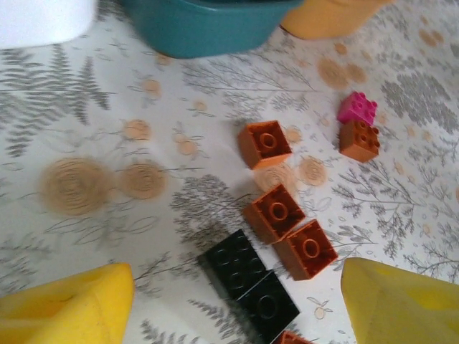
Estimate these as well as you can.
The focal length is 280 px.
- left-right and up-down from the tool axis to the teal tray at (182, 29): 39 mm to the left, 78 mm up
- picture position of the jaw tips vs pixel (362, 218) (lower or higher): lower
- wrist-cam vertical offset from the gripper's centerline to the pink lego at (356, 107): 8 mm up
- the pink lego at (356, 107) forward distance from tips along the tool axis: 212 mm
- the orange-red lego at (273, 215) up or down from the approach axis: down
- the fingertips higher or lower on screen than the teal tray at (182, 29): lower
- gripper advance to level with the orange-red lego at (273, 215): 92 mm
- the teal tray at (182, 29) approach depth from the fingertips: 163 mm
